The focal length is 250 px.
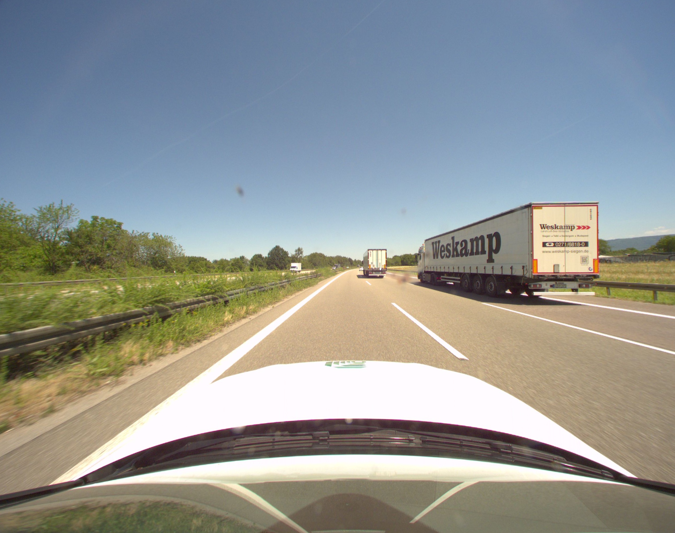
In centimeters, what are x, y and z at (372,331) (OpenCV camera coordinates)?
(71, 155, 600)

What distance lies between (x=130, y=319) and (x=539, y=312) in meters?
11.0

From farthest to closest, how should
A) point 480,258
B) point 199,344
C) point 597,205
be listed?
point 480,258, point 597,205, point 199,344

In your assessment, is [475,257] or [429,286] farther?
[429,286]

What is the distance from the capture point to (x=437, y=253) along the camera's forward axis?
20.0m

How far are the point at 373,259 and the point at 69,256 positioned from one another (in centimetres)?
3762

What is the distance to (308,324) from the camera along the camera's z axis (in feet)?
22.0

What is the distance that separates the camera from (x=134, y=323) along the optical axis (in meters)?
5.07

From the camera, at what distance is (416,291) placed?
51.2 ft

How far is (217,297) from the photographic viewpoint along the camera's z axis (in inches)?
333

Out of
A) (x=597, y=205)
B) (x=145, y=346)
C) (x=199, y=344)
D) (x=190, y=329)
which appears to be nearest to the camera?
(x=145, y=346)

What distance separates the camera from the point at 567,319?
7067 mm

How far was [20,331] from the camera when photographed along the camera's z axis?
3397 millimetres

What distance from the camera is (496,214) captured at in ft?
39.9

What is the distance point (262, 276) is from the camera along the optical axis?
12902 mm

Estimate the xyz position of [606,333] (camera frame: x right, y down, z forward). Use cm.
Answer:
(587, 150, 560)

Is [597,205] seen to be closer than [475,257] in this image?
Yes

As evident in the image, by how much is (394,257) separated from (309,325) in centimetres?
2803

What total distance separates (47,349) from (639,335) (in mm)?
10749

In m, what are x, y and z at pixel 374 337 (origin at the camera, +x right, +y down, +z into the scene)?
(0.69, 1.53, 5.43)

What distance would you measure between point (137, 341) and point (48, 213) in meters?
39.4

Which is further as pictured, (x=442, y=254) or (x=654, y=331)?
(x=442, y=254)

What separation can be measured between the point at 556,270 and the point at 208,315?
11.1 metres
